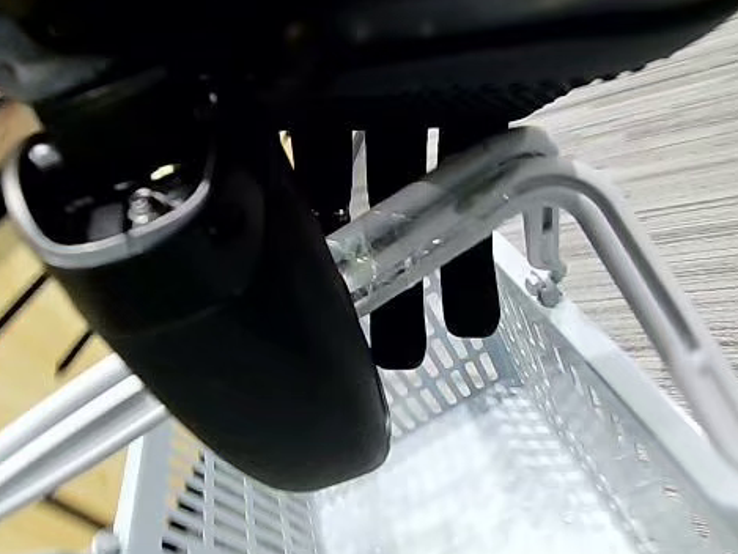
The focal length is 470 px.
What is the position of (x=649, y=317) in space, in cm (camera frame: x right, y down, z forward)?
(7.2, 1.0, 12.5)

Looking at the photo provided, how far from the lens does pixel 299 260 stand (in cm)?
6.5

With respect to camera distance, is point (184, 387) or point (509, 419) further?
point (509, 419)

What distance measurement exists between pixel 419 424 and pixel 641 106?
102.7 cm

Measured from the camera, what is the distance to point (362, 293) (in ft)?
0.363

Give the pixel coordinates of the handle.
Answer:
(485, 191)

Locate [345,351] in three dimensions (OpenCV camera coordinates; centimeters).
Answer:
(-0.4, 1.2, 7.7)

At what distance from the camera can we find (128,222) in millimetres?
54

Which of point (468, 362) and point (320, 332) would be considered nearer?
point (320, 332)

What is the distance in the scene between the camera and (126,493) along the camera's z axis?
0.748 ft

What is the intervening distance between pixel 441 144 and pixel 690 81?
49.09 inches

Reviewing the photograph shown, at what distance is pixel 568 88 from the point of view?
70 mm

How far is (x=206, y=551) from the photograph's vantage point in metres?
0.258

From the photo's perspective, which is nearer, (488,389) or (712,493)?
(712,493)

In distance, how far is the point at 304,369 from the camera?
7.3 cm

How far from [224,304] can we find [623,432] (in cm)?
19.3

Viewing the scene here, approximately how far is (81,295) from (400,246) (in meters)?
0.068

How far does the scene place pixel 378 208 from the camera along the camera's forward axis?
0.355ft
